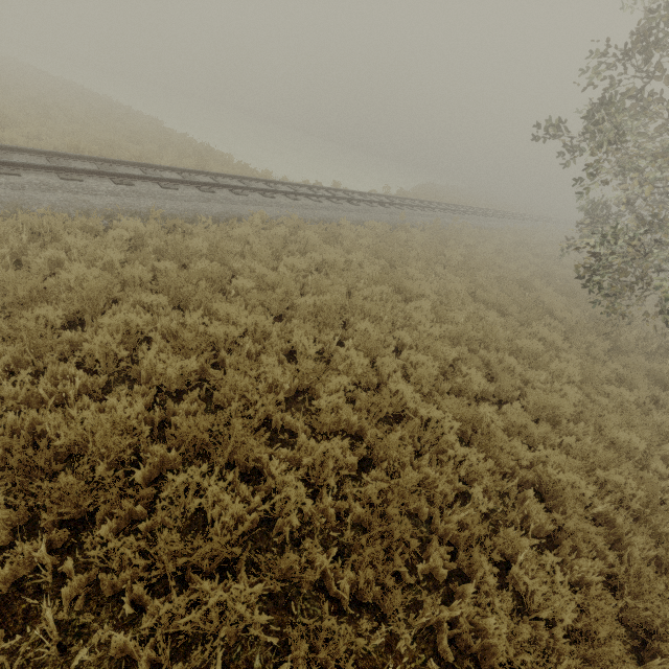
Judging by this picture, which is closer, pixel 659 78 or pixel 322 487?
pixel 322 487

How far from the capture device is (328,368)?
6.04 m

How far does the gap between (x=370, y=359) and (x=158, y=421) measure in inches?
148

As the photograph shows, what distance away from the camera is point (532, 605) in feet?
11.6

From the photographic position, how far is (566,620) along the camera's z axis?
3.13 meters

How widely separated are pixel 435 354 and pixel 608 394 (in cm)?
468

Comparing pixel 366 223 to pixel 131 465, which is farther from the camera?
pixel 366 223

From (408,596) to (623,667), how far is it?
1.89 metres

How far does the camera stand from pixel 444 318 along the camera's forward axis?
8383 mm

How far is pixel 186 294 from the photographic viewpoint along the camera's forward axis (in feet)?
20.6

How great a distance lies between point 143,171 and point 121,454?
35.4 feet

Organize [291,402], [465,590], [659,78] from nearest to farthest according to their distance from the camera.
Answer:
1. [465,590]
2. [291,402]
3. [659,78]

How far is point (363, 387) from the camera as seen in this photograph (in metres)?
5.96

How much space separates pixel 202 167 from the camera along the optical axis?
14555mm

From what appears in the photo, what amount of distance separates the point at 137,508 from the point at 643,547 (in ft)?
19.8

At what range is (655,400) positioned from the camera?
8352mm

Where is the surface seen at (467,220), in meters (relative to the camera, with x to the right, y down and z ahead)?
(9.17, -7.88, 23.02)

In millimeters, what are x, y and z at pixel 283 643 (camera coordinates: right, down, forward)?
(-436, 2657, 2877)

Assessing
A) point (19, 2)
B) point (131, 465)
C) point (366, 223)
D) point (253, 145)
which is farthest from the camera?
point (19, 2)

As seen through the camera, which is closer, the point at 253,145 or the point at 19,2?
the point at 253,145

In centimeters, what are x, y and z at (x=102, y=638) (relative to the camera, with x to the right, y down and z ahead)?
(-181, 238, 262)

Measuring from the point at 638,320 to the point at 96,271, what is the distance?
1686cm
